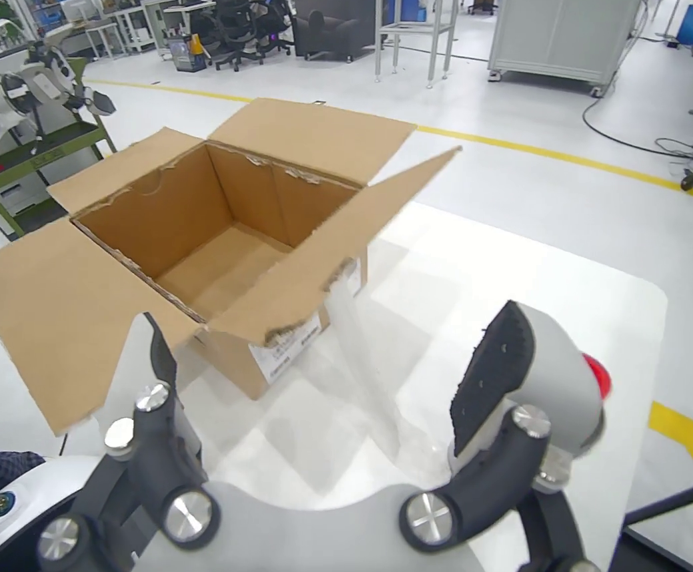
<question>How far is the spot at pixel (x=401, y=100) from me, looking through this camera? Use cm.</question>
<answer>Depth: 283.0 cm.</answer>
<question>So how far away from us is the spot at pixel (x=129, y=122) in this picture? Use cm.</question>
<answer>Close to 279.3 cm.</answer>
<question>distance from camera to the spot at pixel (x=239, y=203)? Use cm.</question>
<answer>55.2 cm or so.</answer>
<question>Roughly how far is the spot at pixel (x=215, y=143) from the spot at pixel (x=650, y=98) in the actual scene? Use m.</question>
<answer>Around 3.737 m.</answer>
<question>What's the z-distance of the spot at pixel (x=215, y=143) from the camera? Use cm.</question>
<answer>Its depth is about 48.4 cm.</answer>
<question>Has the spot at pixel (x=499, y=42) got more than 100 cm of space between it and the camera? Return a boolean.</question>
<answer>true</answer>
